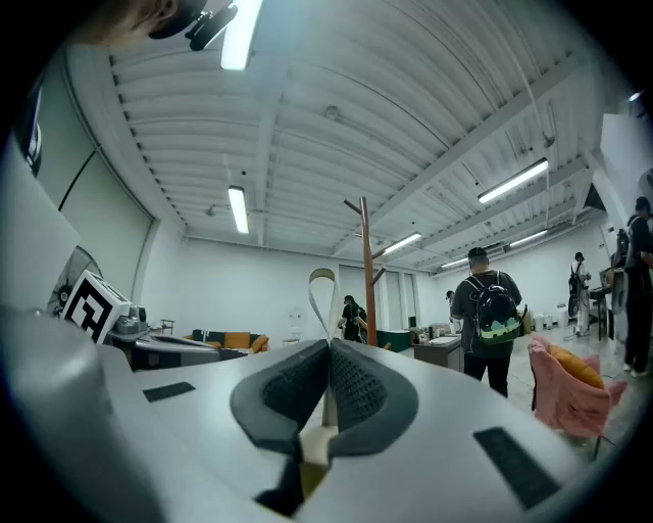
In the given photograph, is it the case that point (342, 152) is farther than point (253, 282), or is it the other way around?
point (253, 282)

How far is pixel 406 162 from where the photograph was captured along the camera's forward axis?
2057 millimetres

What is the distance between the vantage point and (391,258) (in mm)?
5660

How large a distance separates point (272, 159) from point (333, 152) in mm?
929

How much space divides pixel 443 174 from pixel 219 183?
3871 millimetres

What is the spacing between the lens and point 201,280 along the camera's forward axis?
369.9cm

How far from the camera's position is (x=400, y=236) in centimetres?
437.9

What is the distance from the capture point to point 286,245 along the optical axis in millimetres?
4759

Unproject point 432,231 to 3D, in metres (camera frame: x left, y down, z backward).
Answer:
(-3.064, -0.910, -4.008)

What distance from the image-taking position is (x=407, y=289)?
6.09 metres

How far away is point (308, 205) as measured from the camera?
10.416 ft

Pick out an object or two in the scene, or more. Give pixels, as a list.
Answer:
- rack [368, 266]

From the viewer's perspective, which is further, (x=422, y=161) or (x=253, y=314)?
(x=253, y=314)

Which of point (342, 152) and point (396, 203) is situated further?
point (396, 203)

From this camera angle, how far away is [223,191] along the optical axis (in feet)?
8.53

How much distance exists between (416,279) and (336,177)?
5.70m

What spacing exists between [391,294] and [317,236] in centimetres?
383.1

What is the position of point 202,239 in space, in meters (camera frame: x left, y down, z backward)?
(3.878, -0.704, -3.993)
